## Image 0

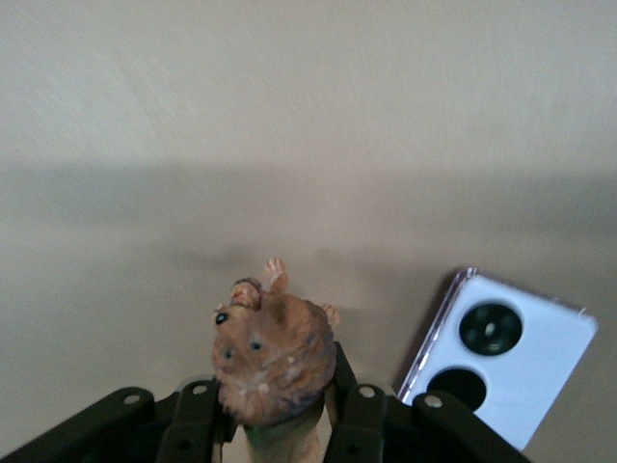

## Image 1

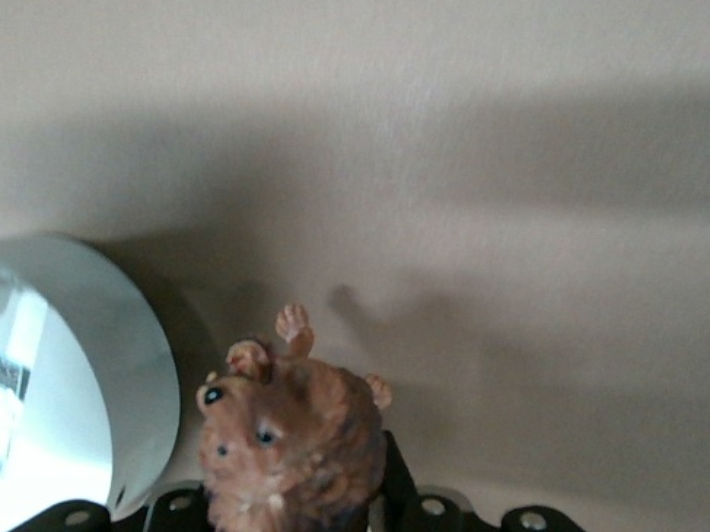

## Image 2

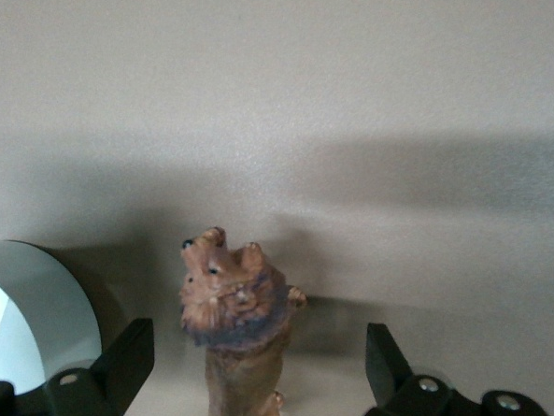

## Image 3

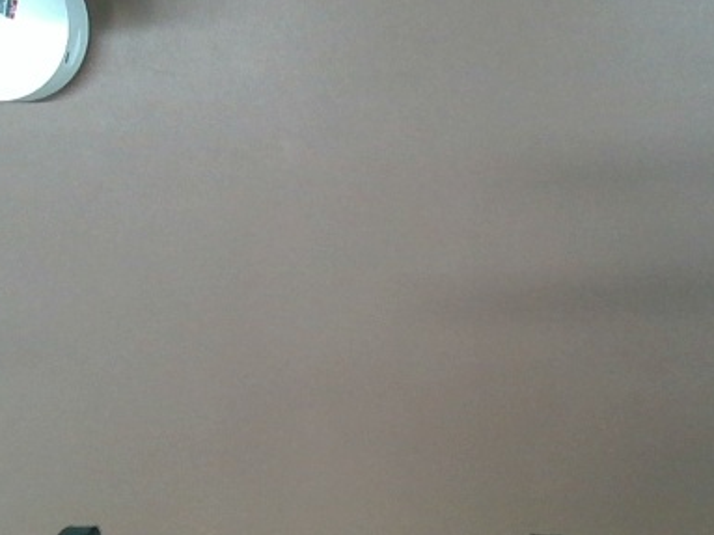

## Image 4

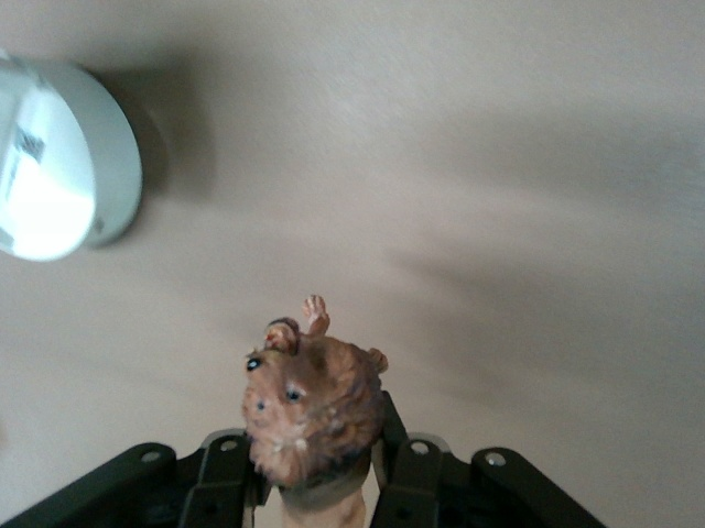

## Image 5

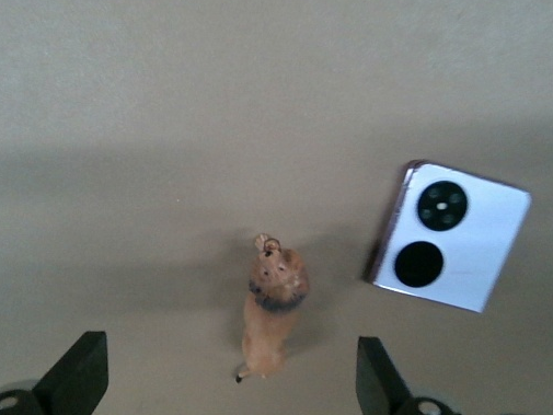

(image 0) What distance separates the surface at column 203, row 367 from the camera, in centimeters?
Around 21.8 centimetres.
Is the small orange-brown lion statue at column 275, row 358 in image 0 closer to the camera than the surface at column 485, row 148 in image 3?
Yes.
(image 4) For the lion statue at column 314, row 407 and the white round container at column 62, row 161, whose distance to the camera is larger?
The white round container.
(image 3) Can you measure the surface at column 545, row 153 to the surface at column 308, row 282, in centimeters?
Around 21.5 centimetres.
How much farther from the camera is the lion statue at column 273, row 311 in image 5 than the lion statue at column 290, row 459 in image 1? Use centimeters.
12.4 centimetres.
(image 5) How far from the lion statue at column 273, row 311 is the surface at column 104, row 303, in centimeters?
Around 13.9 centimetres.
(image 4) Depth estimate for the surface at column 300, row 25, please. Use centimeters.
Around 21.7 centimetres.
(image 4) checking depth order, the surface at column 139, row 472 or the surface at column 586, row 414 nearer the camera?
The surface at column 139, row 472.
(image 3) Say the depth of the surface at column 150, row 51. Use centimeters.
Around 56.4 centimetres.
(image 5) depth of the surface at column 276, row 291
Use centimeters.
Around 21.5 centimetres.
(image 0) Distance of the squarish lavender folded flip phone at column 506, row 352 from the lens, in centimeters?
Around 19.0 centimetres.
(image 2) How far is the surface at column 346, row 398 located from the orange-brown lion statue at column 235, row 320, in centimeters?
Around 10.1 centimetres.
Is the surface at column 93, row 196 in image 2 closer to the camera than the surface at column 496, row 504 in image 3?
Yes.
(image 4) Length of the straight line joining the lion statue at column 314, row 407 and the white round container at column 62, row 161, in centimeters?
Around 22.4 centimetres.
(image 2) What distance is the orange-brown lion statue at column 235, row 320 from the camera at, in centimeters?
Around 10.6 centimetres.
